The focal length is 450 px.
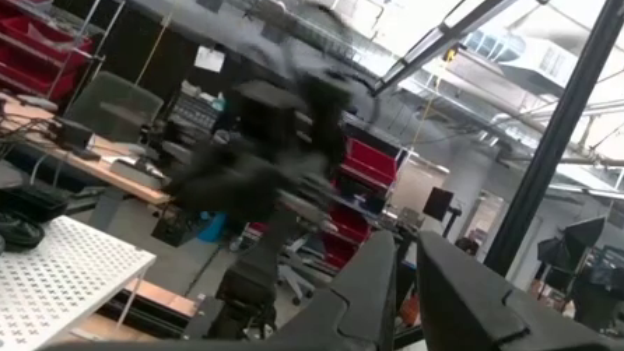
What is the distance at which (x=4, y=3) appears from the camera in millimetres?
3799

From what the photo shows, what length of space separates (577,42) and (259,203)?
339.4cm

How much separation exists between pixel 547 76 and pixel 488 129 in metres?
1.27

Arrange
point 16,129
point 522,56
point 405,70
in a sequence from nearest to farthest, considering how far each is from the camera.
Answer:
1. point 16,129
2. point 522,56
3. point 405,70

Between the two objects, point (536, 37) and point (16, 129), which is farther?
point (536, 37)

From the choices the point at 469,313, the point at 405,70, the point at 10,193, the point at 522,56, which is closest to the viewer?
the point at 469,313

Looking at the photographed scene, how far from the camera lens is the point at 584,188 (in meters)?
4.16

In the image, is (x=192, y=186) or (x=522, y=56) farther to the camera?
(x=522, y=56)

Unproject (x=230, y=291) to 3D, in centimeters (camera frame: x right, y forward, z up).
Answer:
(-12.5, 72.6, -18.1)

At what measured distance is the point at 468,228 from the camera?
170.12 inches

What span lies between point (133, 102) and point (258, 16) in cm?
196.2

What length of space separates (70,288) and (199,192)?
0.696ft

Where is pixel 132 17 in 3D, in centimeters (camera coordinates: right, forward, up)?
(-147.0, 394.3, 131.0)

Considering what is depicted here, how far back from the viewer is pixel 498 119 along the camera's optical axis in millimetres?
4340

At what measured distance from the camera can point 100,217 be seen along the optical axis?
6.784 ft

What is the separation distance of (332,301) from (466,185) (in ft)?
15.26

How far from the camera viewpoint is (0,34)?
3.73m

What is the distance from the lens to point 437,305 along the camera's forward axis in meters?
0.08

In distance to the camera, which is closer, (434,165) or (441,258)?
(441,258)

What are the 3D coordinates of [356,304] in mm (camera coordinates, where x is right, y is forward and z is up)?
(7, 69, -20)

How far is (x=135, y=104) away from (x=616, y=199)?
4212 millimetres

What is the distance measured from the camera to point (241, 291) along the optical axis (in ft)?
2.36

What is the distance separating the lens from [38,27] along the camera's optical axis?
3789 millimetres
